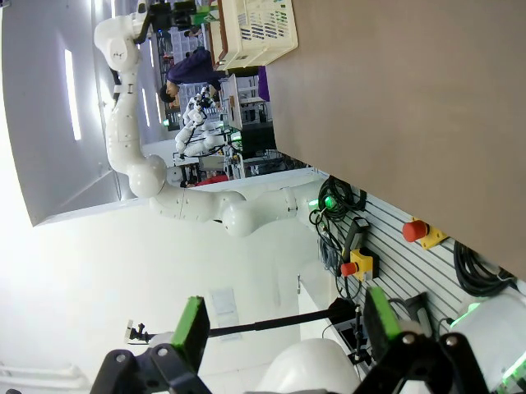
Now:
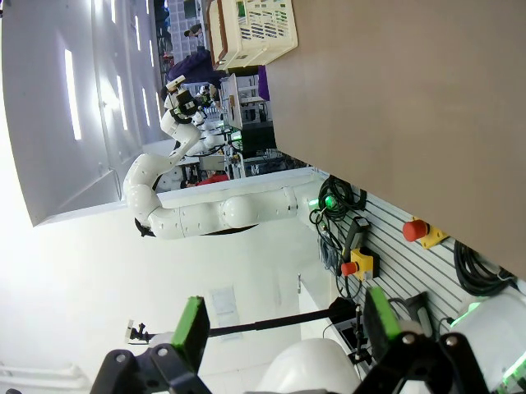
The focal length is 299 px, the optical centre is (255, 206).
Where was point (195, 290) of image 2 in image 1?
[195, 291]
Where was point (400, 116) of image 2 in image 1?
[400, 116]
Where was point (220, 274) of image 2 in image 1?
[220, 274]
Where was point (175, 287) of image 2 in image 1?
[175, 288]
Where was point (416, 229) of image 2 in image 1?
[415, 229]
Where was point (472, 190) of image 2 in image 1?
[472, 191]
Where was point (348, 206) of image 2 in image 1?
[347, 206]
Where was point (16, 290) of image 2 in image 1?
[16, 291]
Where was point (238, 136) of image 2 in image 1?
[238, 137]
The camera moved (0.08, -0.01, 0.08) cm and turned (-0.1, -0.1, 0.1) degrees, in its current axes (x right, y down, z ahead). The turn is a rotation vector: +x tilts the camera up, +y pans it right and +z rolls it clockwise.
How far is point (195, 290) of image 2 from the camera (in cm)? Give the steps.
Same point in image 1: (195, 291)
Lens distortion: small
Without the rotation = (195, 291) rotated by (0.1, 0.1, -0.1) degrees = (196, 291)
Shift in x = 196 - 195 = 1 px, too small to triangulate
Depth by eye: about 152.8 cm
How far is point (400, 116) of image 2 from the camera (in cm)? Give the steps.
Same point in image 1: (400, 116)
Lens distortion: too large to triangulate
Depth by eye: about 45.7 cm
